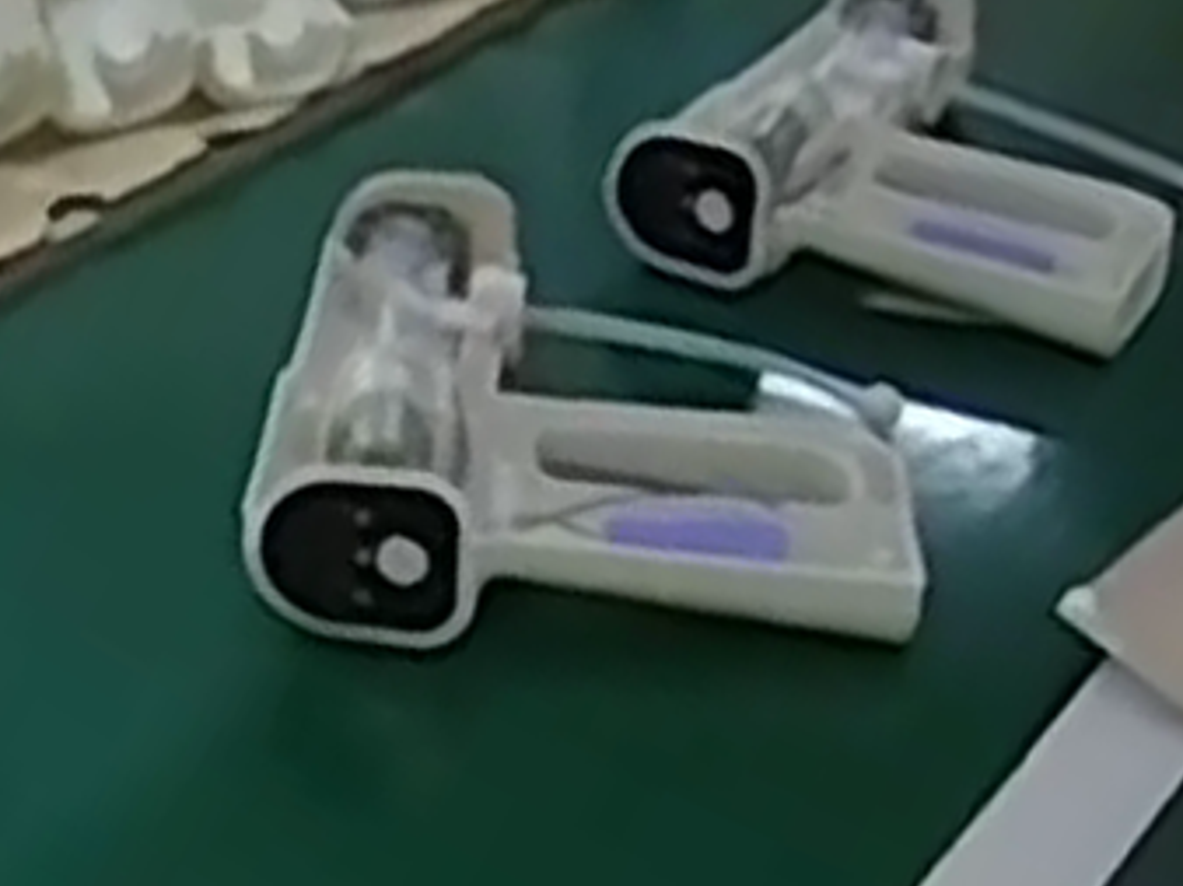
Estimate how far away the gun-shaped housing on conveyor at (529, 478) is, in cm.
79.9
